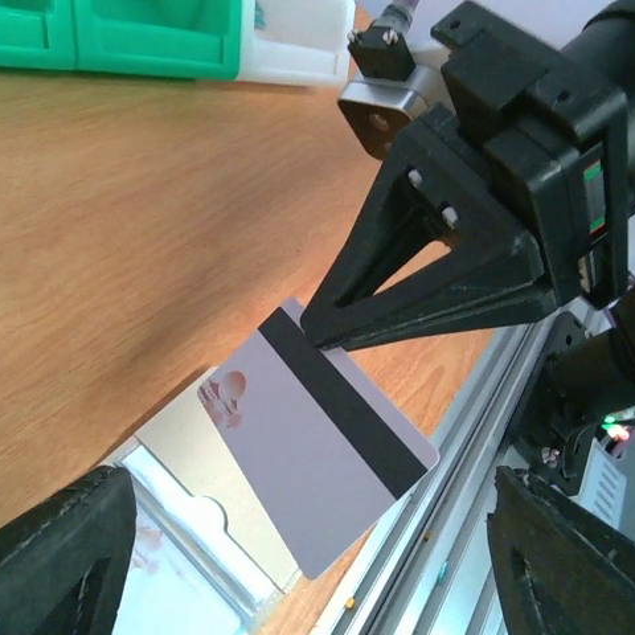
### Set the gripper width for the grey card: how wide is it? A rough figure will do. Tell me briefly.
roughly 0.05 m

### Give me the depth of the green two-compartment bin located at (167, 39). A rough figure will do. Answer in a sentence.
The camera is 0.34 m from the green two-compartment bin located at (167, 39).

